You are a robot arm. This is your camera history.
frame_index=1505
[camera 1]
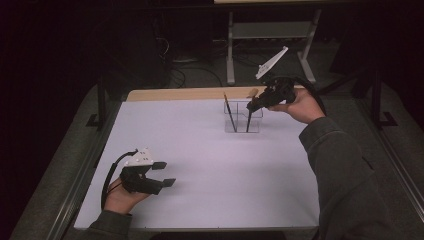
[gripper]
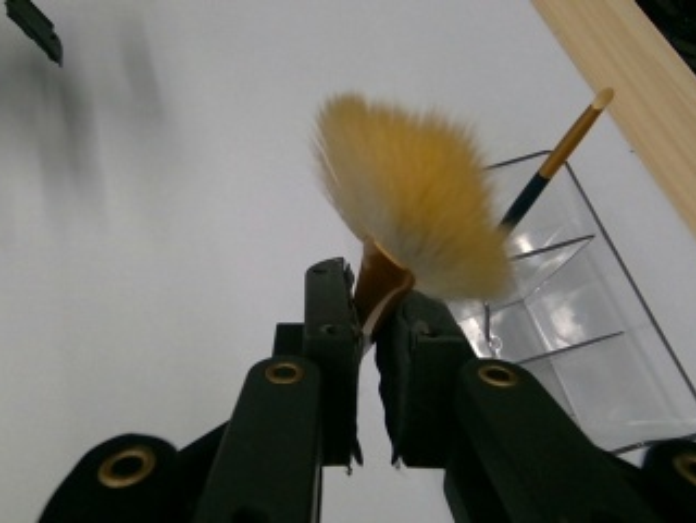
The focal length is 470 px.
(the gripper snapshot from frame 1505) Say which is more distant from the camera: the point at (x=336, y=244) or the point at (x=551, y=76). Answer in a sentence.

The point at (x=551, y=76) sits farther back.

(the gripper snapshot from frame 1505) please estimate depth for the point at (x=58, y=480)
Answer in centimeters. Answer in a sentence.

I'd say 26.5 centimetres.

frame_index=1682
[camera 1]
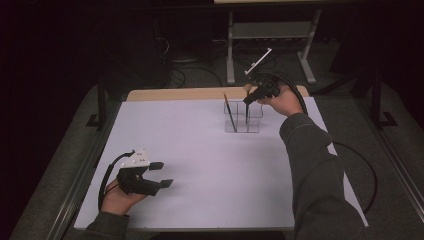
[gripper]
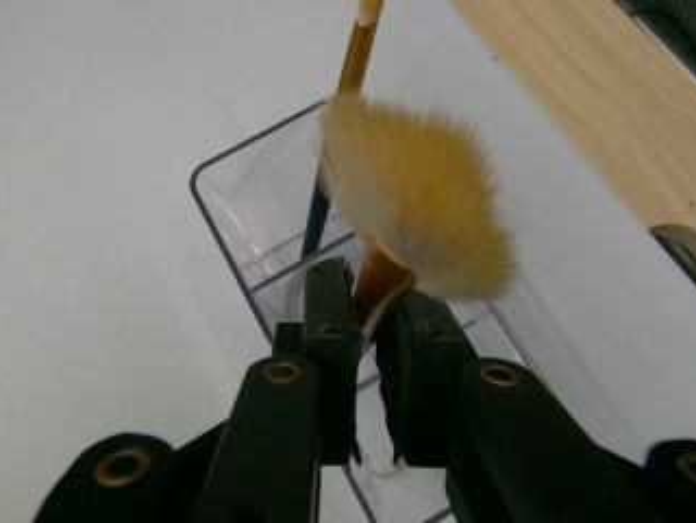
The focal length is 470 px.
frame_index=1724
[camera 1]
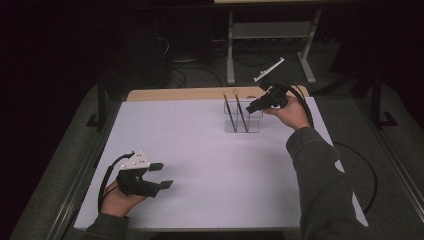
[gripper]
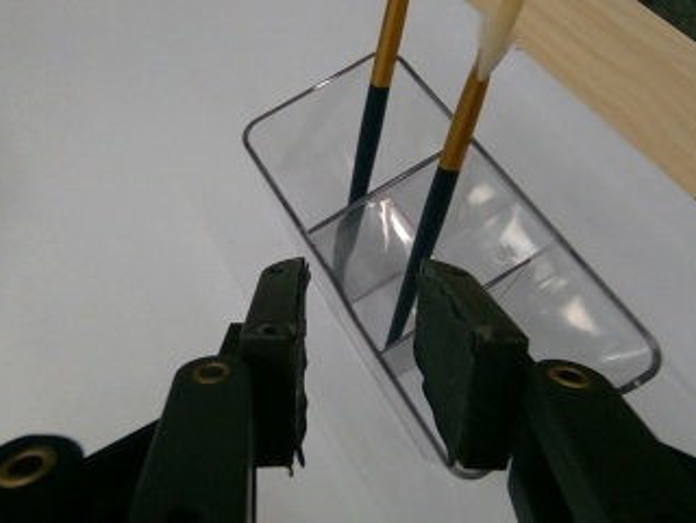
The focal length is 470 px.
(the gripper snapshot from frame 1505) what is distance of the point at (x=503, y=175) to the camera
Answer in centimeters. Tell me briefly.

33.4 centimetres or so.

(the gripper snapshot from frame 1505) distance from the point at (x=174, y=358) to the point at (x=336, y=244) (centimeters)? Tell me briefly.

Just about 12.6 centimetres.

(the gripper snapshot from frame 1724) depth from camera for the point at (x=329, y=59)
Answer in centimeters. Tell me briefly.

Looks like 29.7 centimetres.

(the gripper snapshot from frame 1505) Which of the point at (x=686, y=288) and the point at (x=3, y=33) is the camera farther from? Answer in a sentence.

My answer is the point at (x=3, y=33).

